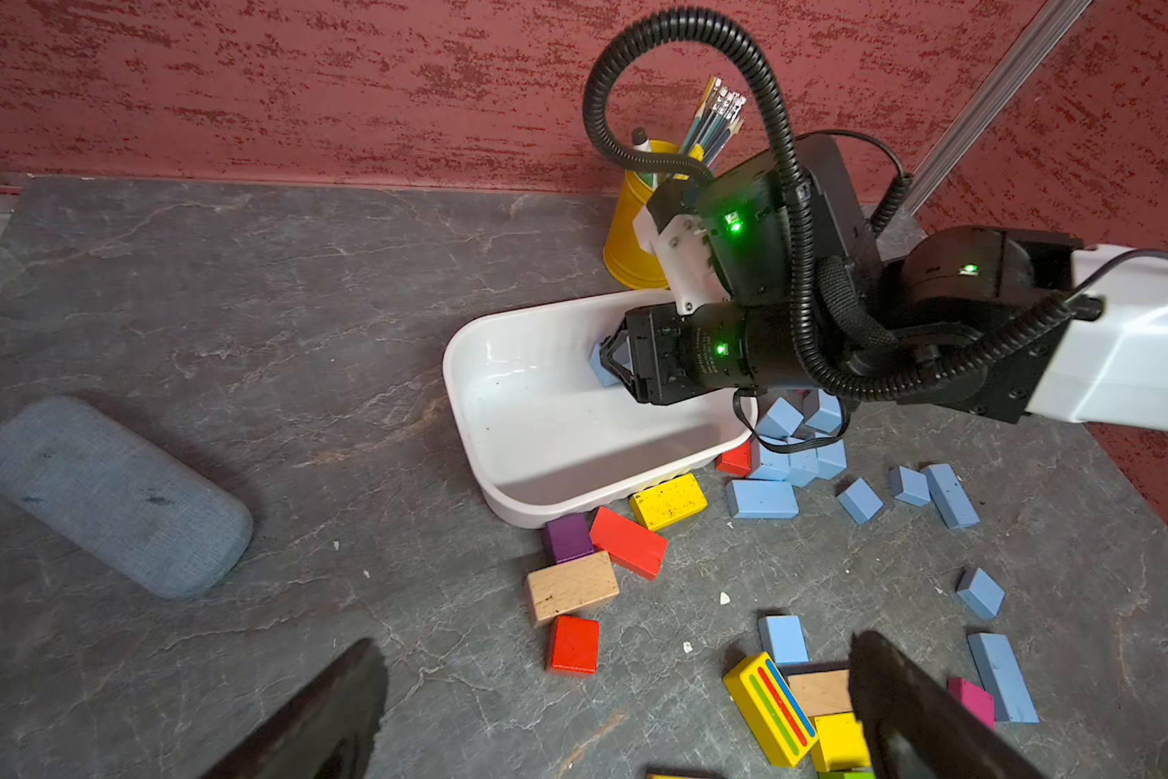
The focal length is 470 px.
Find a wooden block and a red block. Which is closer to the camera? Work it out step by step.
Wooden block: pixel (574, 585), depth ≈ 32.3 cm
Red block: pixel (630, 541), depth ≈ 36.4 cm
Comparison: 32.3 < 36.4
Closer to the camera: wooden block
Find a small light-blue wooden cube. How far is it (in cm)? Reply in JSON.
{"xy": [979, 591], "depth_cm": 42.6}
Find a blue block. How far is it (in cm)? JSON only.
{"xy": [993, 654], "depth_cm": 39.5}
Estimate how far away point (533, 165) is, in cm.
57.4
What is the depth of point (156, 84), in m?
0.410
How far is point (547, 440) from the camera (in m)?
0.404
